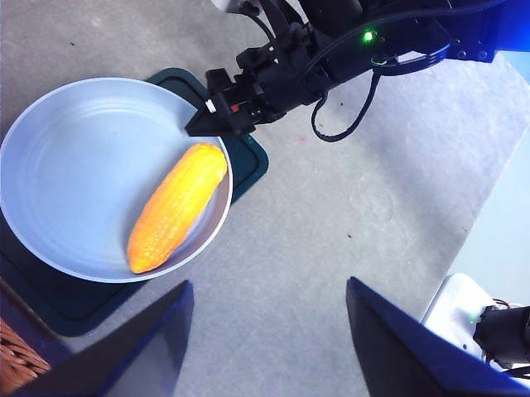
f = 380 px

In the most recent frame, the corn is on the left.
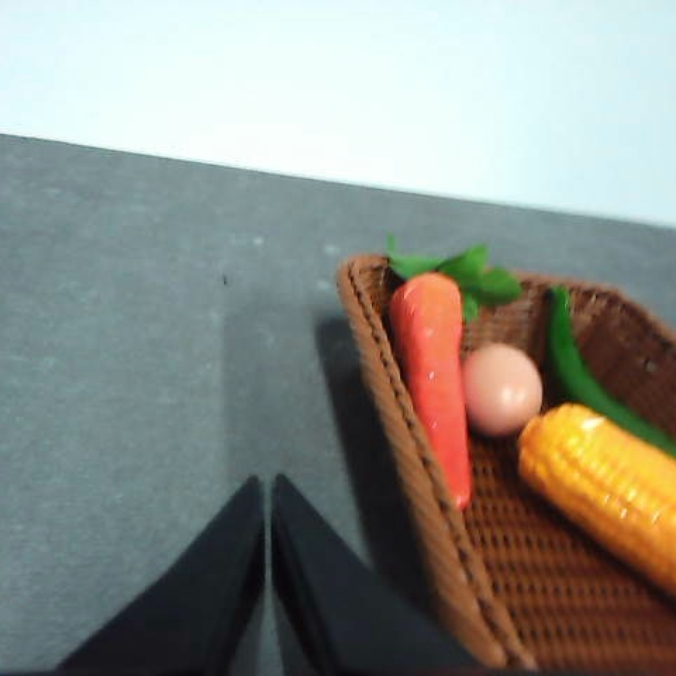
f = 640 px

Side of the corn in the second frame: right.
